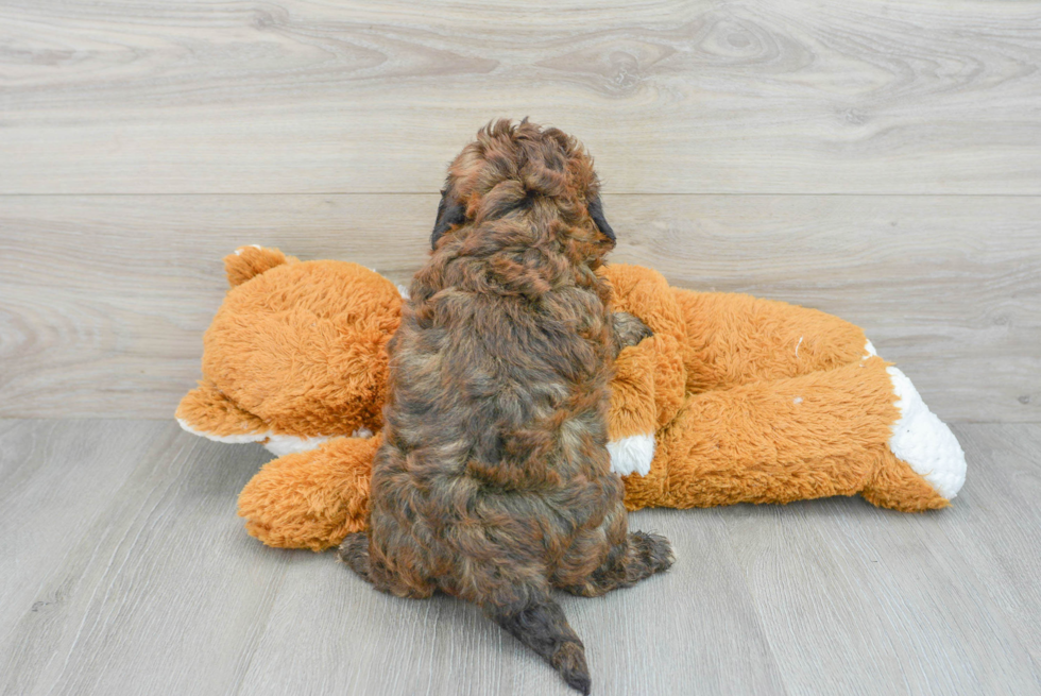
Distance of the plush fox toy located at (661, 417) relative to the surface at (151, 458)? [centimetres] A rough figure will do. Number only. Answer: 39
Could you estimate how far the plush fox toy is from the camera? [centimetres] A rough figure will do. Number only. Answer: 64
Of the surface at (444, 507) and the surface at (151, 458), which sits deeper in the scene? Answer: surface at (151, 458)
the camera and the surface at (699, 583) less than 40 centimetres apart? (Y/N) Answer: N
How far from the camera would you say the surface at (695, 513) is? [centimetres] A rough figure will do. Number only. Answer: 65
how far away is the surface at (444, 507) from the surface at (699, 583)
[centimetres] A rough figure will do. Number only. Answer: 18
